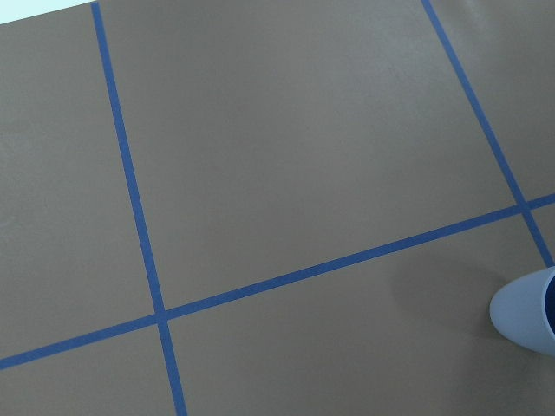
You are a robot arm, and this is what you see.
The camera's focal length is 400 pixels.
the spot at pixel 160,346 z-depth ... 40 centimeters.
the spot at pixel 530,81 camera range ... 48 centimeters.
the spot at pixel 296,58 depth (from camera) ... 49 centimeters.
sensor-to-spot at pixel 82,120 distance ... 47 centimeters.
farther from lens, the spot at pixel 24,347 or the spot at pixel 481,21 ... The spot at pixel 481,21.
